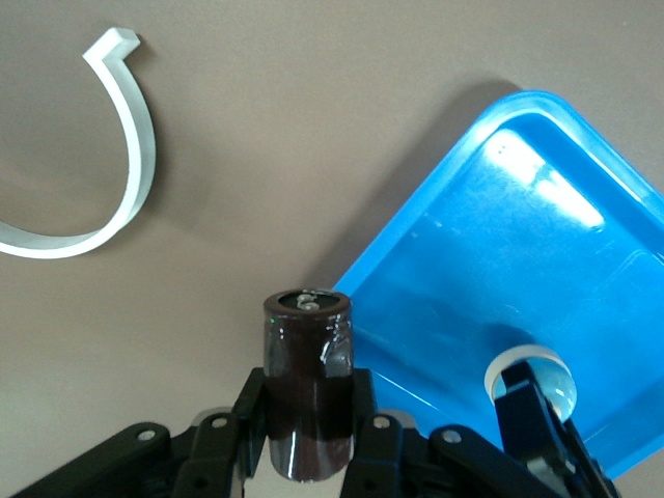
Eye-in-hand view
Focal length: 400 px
Estimate the distance between the camera and the spot at <80, 448>. Reply in plain English. Relative to the camera, the spot at <80, 448> sits at a depth of 38.8 cm.
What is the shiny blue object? It is a shallow plastic tray with rounded corners.
I'm trying to figure out how much farther back the spot at <350, 366> is than the spot at <509, 468>. Any idea? Reply in plain English. The depth of the spot at <350, 366> exceeds that of the spot at <509, 468> by 3.7 cm.
Which has the larger depth value, the spot at <521, 191> or the electrolytic capacitor at <306, 385>? Reply in plain English. Comparing how far the spot at <521, 191> and the electrolytic capacitor at <306, 385> are from the camera, the farther is the spot at <521, 191>.
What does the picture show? A black gripper holds a dark brown cylinder that looks like a capacitor above a plain greyish-beige surface, with a blue plastic tray on the right and a curved white piece on the left.
